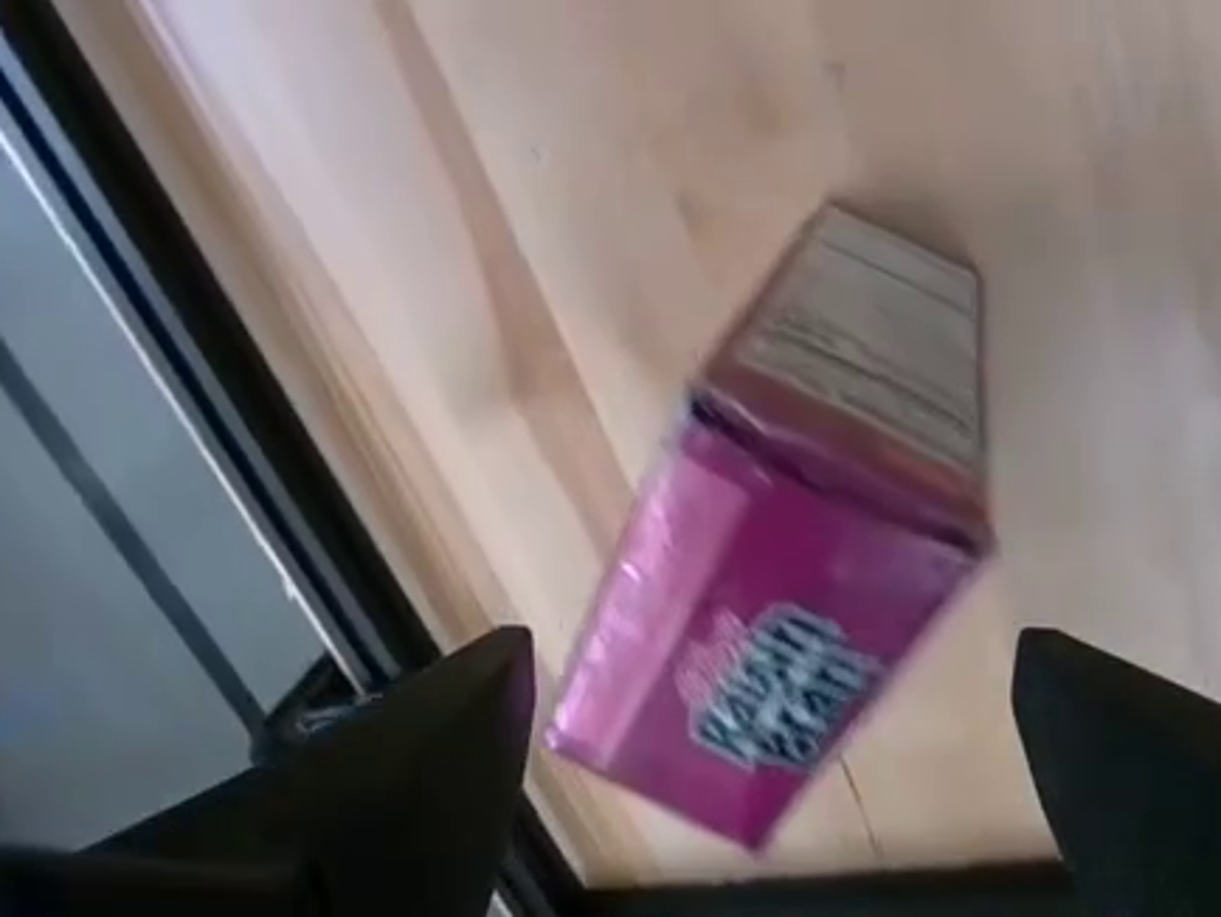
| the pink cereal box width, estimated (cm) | 4.1 |
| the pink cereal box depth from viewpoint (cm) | 12.1 |
